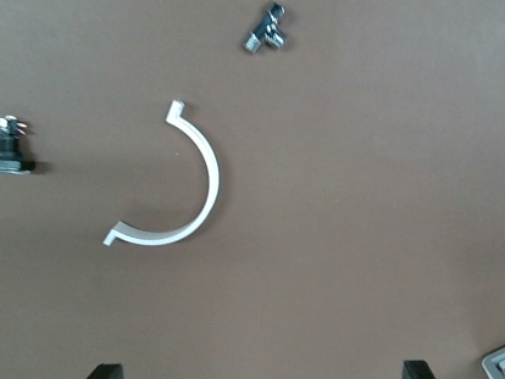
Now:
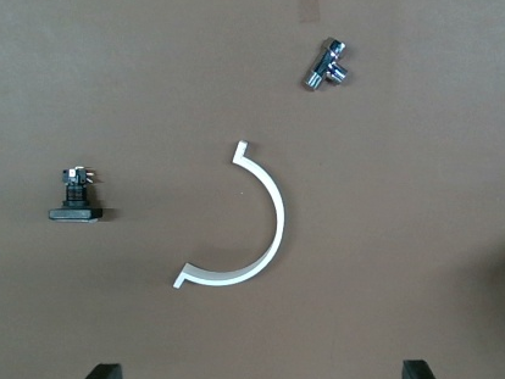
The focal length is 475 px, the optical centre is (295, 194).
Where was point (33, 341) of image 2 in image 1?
out of view
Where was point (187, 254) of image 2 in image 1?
[119, 211]
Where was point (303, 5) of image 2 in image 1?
out of view
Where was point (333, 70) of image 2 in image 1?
[272, 34]
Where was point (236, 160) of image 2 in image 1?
[170, 119]
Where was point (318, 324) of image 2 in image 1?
[249, 290]
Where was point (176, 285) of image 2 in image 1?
[106, 243]
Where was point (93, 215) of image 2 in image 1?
[23, 167]
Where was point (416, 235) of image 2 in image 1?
[349, 207]
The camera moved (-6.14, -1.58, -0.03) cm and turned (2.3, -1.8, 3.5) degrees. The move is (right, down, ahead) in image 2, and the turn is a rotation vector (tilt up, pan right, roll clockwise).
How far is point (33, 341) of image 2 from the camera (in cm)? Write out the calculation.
Same point in image 1: out of view, so can't triangulate
Estimated depth ≈ 60.5 cm
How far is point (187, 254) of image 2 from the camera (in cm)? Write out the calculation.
Same point in image 1: (119, 211)
Lens distortion: small
Without the rotation = (119, 211) rotated by (-2.3, 1.8, -3.5) degrees = (137, 240)
Disparity in x = 137 - 187 = -50 px
Pixels from centre = 137 - 295 = -158 px
Depth = (focal length · move right - pixels from centre · move ahead) / disparity = (475 · (-6.14) - (-158) · (-0.03)) / (-50) = (-2916.5 - 4.74) / (-50) = -2921.24 / (-50) = 58.4 cm
